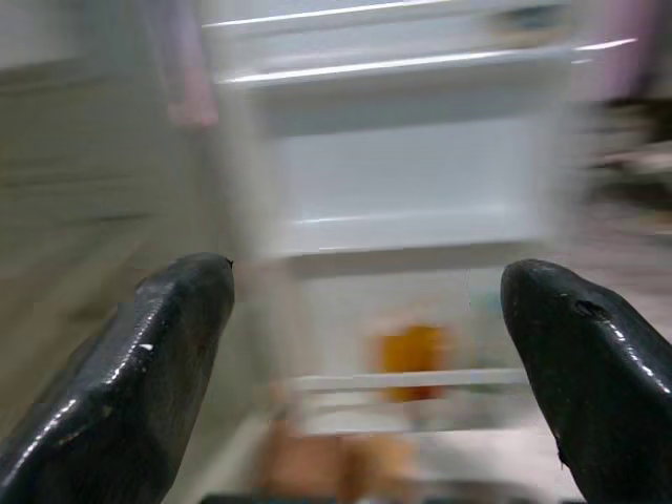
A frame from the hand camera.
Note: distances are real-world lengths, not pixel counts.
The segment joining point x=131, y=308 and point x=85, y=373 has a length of 1.4 cm.
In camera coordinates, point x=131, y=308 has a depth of 7.0 cm.
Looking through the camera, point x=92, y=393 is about 5.7 cm away.
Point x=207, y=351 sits 8.5 cm from the camera.
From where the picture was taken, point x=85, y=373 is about 5.9 cm away.
